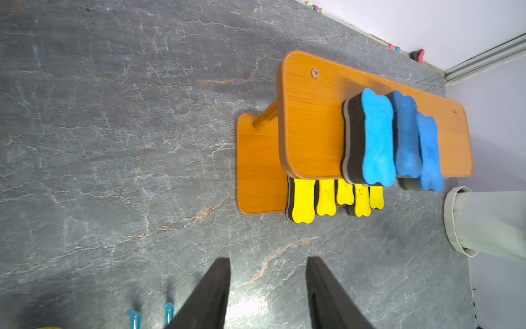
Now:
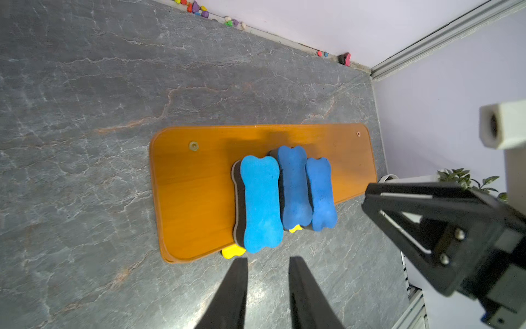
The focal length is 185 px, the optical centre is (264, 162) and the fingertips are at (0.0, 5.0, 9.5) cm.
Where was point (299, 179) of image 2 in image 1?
[411, 128]
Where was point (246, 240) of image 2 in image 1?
[364, 167]
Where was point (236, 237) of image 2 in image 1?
[346, 169]
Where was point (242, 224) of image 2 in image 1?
[359, 153]
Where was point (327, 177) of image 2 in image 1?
[434, 137]
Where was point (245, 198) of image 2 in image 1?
[365, 126]
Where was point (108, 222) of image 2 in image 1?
[198, 162]
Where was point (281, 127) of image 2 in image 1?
[385, 81]
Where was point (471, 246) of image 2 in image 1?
out of view
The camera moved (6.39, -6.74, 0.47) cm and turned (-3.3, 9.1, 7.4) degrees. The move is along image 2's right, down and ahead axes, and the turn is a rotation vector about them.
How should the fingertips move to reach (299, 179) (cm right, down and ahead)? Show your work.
In image 1: (411, 128)
Lens distortion: small
With the camera's turn undone = (411, 128) rotated by (3.3, -9.1, -7.4) degrees = (364, 106)
Parallax in y = 106 - 179 = -73 px
Pixels from centre = 106 - 162 = -56 px
Depth = (focal length * move down - pixels from centre * move ahead) / parallax = (185 * (-6.74) - (-56) * 0.47) / (-73) = (-1246.9 - (-26.32)) / (-73) = -1220.58 / (-73) = 16.7 cm
Right of the camera = (x - centre x) * depth / focal length = (299 - 264) * 16.7 / 185 = 3.2 cm
Down from the camera = (y - centre y) * depth / focal length = (179 - 162) * 16.7 / 185 = 1.5 cm
From the fingertips = (right, down, depth) - fingertips = (3.2, 1.5, 16.7) - (0.0, 5.0, 9.5) = (3.2, -3.5, 7.2) cm
Between the fingers? no
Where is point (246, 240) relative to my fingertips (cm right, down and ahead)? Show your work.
In image 1: (364, 167)
Lens distortion: small
With the camera's turn undone = (364, 167) rotated by (3.3, -9.1, -7.4) degrees = (328, 146)
Parallax in y = 146 - 240 = -94 px
Pixels from centre = 146 - 162 = -16 px
Depth = (focal length * move down - pixels from centre * move ahead) / parallax = (185 * (-6.74) - (-16) * 0.47) / (-94) = (-1246.9 - (-7.52)) / (-94) = -1239.38 / (-94) = 13.2 cm
Right of the camera ≈ -1.3 cm
Down from the camera ≈ 5.2 cm
From the fingertips = (right, down, depth) - fingertips = (-1.3, 5.2, 13.2) - (0.0, 5.0, 9.5) = (-1.3, 0.2, 3.7) cm
Between the fingers? no
